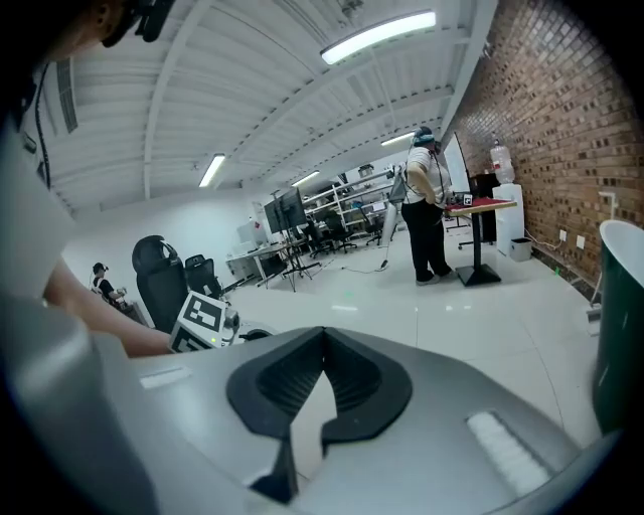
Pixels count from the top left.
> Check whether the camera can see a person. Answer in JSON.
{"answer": true}
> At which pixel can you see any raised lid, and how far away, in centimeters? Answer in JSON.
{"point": null, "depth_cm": null}
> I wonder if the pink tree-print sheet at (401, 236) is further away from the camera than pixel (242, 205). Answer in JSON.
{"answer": null}
